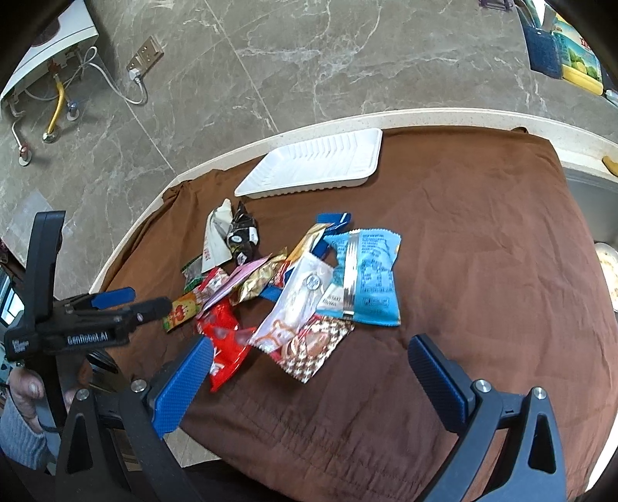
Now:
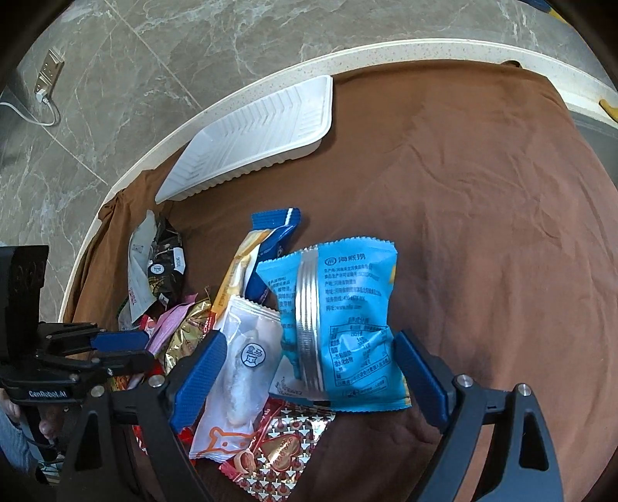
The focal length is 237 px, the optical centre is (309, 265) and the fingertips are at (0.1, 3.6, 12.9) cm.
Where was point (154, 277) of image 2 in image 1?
[234, 243]
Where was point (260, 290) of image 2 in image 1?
[323, 250]
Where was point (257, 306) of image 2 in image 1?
[318, 259]
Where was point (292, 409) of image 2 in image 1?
[328, 319]
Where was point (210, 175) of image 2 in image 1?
[283, 185]
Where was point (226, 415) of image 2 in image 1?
[286, 315]
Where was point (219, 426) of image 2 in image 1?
[280, 320]
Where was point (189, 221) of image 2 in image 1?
[262, 213]
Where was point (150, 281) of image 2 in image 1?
[231, 245]
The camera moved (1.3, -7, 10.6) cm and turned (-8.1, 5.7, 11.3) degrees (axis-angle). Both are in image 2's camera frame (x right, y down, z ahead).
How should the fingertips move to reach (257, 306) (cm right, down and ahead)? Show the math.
In image 1: (318, 259)
Lens distortion: small
Corrected for the turn = (318, 259) rotated by (8.1, -5.7, -11.3) degrees = (290, 226)
Disparity in y = 226 - 306 = -80 px
Pixels from centre = 226 - 265 = -39 px
Depth = (focal length × move down - pixels from centre × move ahead) / disparity = (237 × (-7) - (-39) × 10.6) / (-80) = (-1659 - (-413.4)) / (-80) = -1245.6 / (-80) = 15.6 cm
Right of the camera = (x - centre x) × depth / focal length = (257 - 309) × 15.6 / 237 = -3.4 cm
Down from the camera = (y - centre y) × depth / focal length = (306 - 265) × 15.6 / 237 = 2.7 cm
From the fingertips = (right, down, depth) - fingertips = (-3.4, 2.7, 15.6) - (0.1, 3.6, 12.9) = (-3.5, -0.9, 2.7) cm
Between the fingers? no
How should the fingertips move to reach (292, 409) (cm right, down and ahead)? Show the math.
In image 1: (328, 319)
Lens distortion: too large to triangulate
Estimated depth ≈ 12.4 cm
Right of the camera ≈ -1.0 cm
Down from the camera ≈ 8.7 cm
From the fingertips = (right, down, depth) - fingertips = (-1.0, 8.7, 12.4) - (0.1, 3.6, 12.9) = (-1.1, 5.1, -0.5) cm
Between the fingers? no
